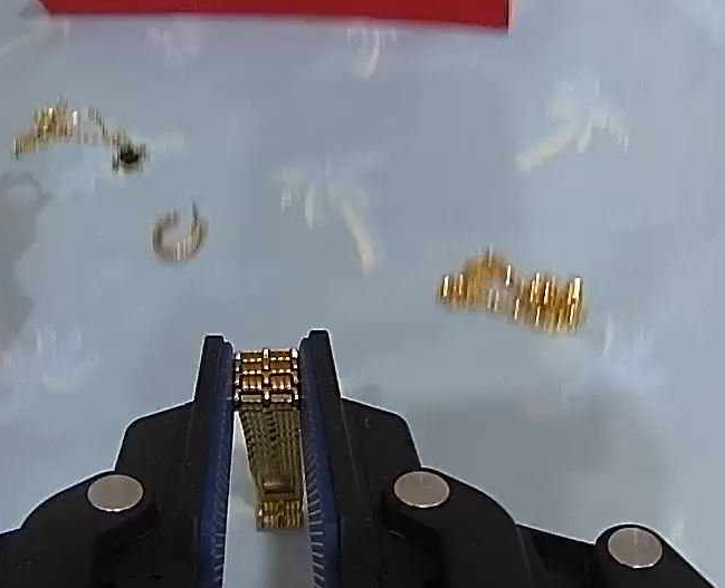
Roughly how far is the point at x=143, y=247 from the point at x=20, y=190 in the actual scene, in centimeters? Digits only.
7

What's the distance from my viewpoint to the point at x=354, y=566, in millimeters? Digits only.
76

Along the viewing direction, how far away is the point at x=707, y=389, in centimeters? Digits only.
18

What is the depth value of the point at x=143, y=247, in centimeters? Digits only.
23

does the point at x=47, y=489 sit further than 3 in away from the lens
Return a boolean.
True

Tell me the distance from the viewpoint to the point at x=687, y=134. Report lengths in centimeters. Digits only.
23

